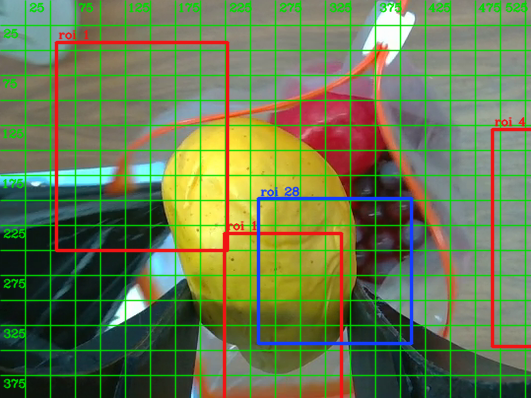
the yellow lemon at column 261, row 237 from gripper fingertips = 4 cm
